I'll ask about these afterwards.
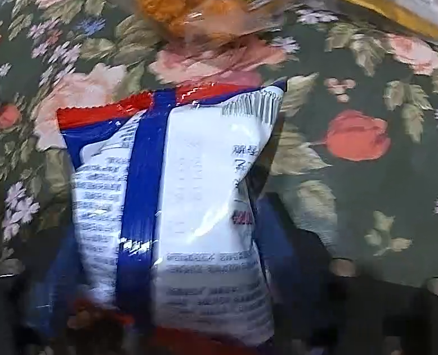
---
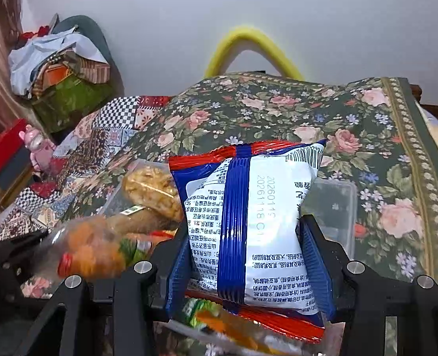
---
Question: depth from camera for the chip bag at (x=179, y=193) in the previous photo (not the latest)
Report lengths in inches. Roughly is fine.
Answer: About 4 inches.

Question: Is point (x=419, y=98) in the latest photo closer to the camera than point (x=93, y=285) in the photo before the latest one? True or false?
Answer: False.

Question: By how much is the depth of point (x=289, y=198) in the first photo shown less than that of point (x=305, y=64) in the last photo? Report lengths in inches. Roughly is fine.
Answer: 40 inches.

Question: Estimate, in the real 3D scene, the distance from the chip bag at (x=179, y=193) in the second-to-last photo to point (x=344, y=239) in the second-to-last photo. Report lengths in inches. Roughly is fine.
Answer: About 3 inches.

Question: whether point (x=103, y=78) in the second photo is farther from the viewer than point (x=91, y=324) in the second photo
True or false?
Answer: True.

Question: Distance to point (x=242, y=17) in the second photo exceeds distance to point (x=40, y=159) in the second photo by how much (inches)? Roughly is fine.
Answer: About 10 inches.

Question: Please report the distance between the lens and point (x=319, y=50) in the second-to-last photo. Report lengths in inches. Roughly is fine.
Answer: About 6 inches.

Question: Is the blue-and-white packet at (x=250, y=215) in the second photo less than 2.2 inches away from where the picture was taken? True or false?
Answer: False.

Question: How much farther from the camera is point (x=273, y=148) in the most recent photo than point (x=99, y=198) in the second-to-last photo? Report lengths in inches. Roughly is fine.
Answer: 1 inch.

